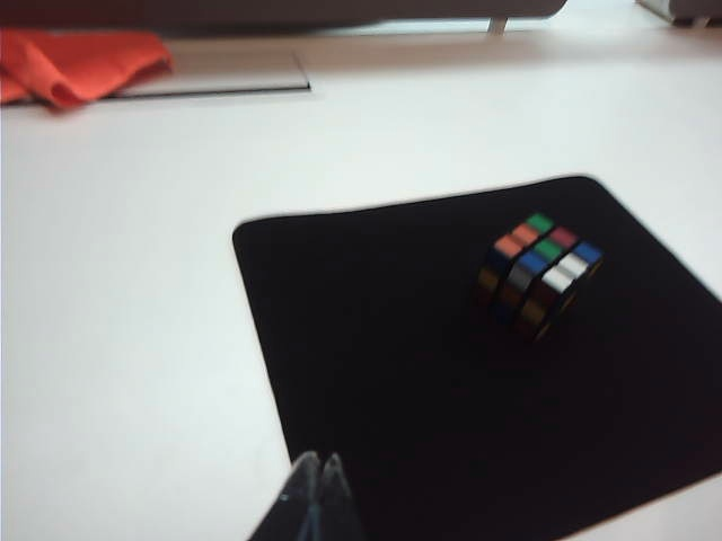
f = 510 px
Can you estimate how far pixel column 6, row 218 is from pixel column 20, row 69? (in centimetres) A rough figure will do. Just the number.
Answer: 20
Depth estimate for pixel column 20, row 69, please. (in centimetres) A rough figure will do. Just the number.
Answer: 50
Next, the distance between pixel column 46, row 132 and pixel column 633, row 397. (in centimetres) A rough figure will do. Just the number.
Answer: 54
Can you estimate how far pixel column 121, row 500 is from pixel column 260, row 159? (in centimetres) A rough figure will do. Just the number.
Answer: 32
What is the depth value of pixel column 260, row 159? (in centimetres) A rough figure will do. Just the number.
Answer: 49
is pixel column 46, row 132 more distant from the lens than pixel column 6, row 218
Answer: yes
